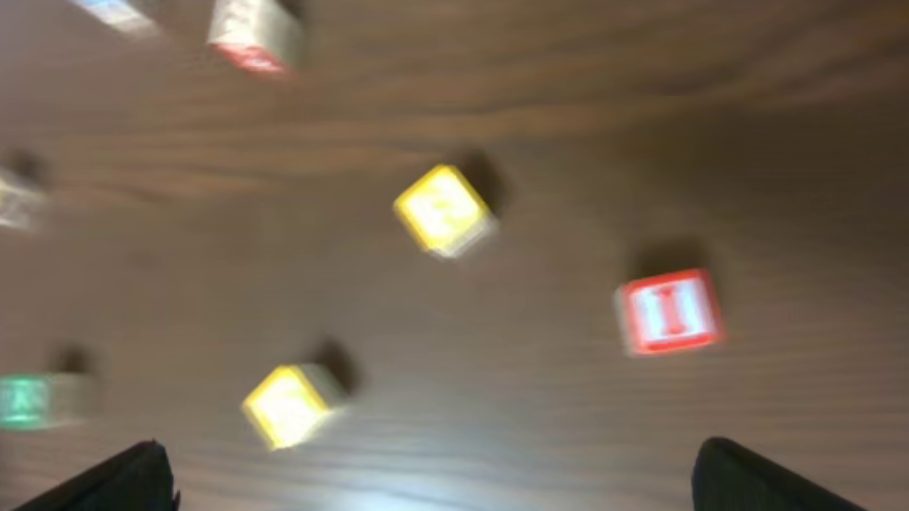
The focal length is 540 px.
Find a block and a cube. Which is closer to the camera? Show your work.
Block: at (295, 401), depth ≈ 25.8 cm
Cube: at (666, 303), depth ≈ 21.3 cm
Depths: 21.3 < 25.8
Answer: cube
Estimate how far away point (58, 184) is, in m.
0.361
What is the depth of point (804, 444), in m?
0.220
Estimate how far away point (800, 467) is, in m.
0.219
